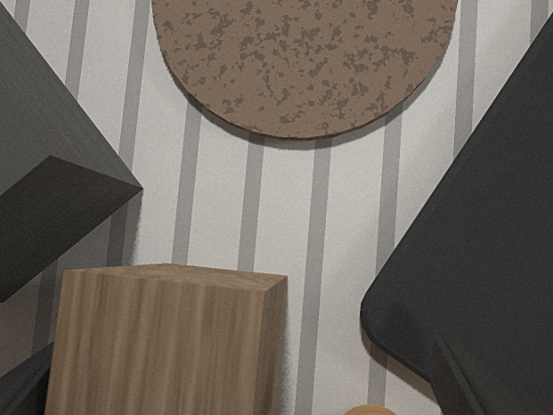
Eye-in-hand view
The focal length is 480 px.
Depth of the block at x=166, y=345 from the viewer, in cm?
8.2
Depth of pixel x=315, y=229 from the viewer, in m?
0.138
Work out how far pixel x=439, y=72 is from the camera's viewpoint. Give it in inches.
5.4
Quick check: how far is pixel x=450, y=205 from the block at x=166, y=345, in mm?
82
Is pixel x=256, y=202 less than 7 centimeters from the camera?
no
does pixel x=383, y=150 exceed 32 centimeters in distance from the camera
no
